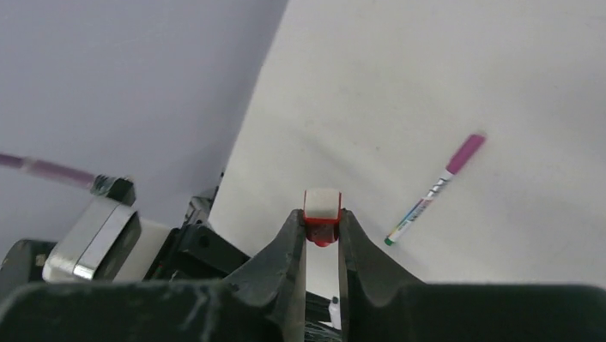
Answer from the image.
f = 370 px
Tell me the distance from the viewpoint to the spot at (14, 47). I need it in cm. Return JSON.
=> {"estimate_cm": 50.4}
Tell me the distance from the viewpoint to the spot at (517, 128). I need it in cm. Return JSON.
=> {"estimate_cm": 29.9}
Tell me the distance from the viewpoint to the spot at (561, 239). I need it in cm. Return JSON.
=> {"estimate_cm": 26.4}
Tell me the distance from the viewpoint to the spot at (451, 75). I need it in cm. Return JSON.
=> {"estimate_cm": 35.1}
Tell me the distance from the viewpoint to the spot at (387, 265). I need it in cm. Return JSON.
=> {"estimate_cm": 8.7}
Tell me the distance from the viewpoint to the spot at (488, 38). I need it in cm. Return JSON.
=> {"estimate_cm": 32.8}
